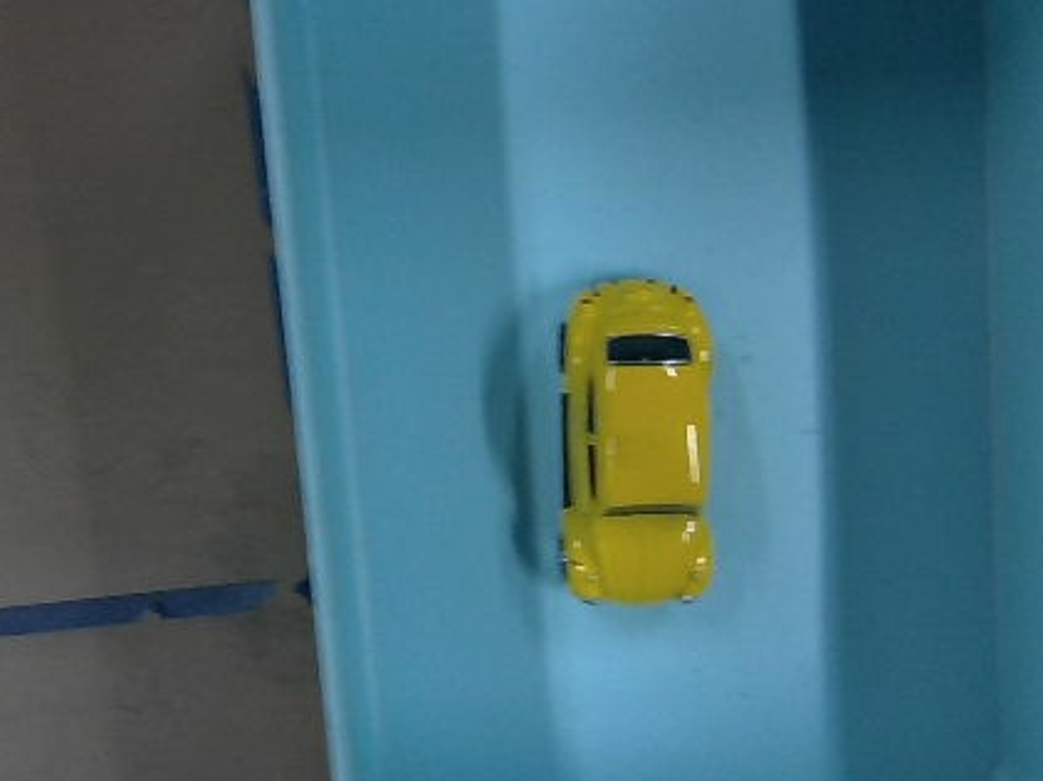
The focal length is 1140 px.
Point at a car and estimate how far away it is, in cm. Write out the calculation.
Location: (636, 334)
Edges: (636, 280), (636, 601)
Apparent size = 601 - 280 = 321 px
Physical size ≈ 10.3 cm
Depth = focal length · physical size / apparent size = 1140 · 10.3 / 321 = 36.6 cm
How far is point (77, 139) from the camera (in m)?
0.37
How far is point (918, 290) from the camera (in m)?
0.38
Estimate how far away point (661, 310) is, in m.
0.35
